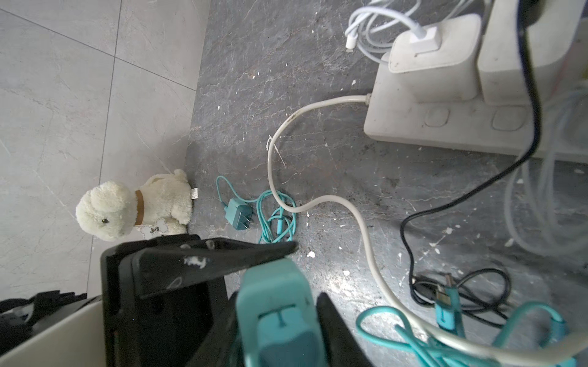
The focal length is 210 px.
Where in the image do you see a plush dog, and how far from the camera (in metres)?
(134, 210), 0.453 metres

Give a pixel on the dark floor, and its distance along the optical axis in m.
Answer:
[318,178], 0.285 m

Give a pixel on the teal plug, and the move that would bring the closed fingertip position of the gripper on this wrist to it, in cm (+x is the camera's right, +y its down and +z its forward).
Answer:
(280, 320), offset (-0.1, -1.1, -3.1)

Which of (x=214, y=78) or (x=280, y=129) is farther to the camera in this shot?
(x=214, y=78)

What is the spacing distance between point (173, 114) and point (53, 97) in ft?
0.814

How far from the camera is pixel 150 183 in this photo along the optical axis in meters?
0.498

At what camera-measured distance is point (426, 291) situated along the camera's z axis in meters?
0.193

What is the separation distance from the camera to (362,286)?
0.235 m

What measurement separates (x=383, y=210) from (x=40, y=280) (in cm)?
80.7

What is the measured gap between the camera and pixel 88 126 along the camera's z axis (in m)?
0.512

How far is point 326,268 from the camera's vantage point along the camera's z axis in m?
0.269

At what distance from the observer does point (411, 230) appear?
0.206 metres

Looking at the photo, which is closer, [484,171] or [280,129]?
[484,171]

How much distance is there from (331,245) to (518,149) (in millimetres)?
186

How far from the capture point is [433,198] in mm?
195

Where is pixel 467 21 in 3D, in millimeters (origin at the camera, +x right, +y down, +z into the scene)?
(105, -86, 117)

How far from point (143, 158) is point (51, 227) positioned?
0.255m

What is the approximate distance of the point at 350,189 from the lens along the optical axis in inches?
9.95

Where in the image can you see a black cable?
(534, 95)

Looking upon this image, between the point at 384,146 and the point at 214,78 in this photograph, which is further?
the point at 214,78

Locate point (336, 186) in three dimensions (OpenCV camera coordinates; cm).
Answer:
(6.8, 0.3, 26.6)
